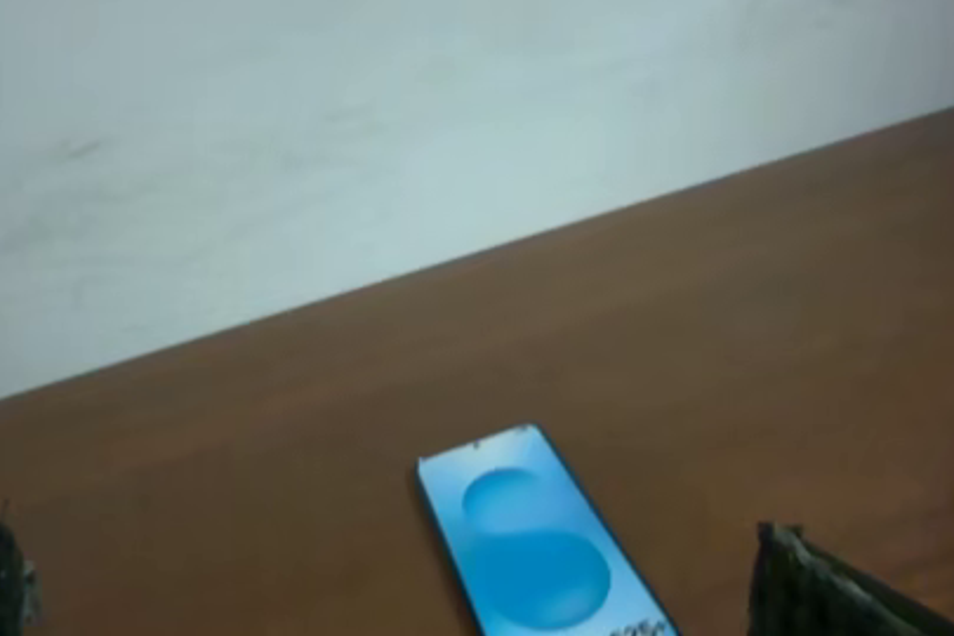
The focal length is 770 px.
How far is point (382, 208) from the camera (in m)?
0.621
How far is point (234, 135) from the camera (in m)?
0.565
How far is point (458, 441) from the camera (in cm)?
45.3
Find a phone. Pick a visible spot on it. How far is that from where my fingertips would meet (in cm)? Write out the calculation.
Where the fingertips would meet: pixel (394, 569), depth ≈ 9.5 cm
Phone: pixel (575, 625), depth ≈ 32.3 cm
Forward = object depth − fingertip depth = 32.3 − 9.5 = 22.8 cm
Right of the fingertips ≈ 7.5 cm
Down from the fingertips ≈ 10.5 cm
Total distance = √(forward² + right² + down²) = √(22.8² + 7.5² + 10.5²) = 26.2 cm
